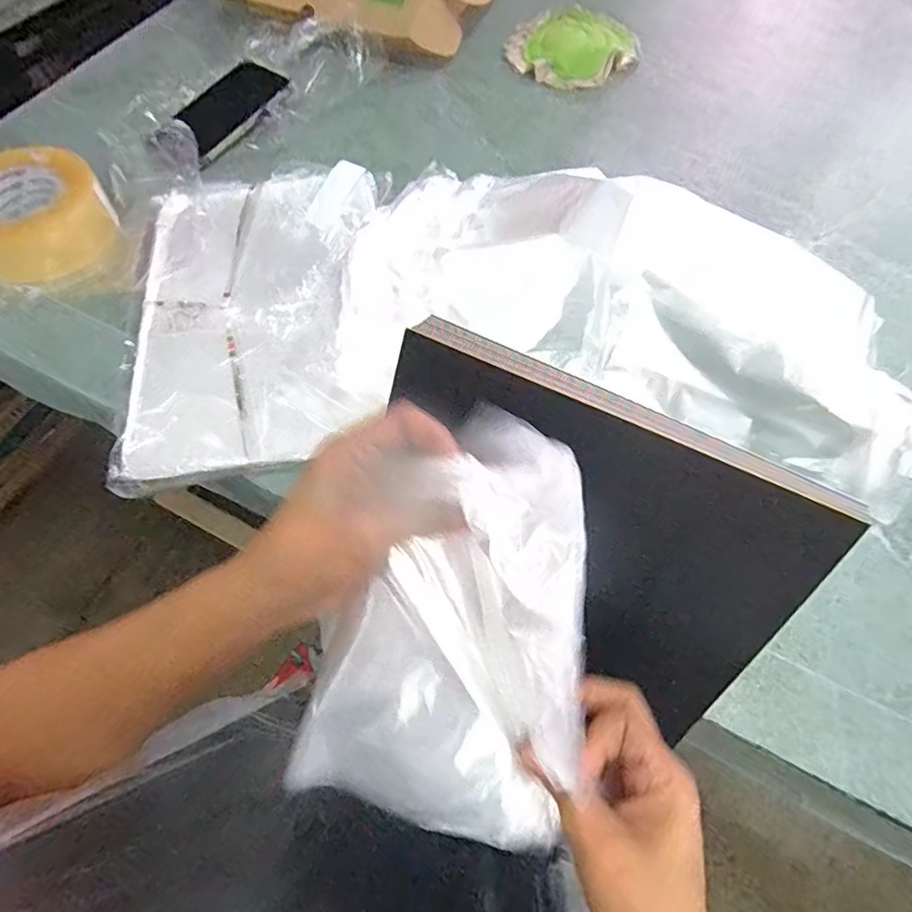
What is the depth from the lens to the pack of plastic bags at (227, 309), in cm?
49.4
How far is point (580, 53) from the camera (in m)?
0.730
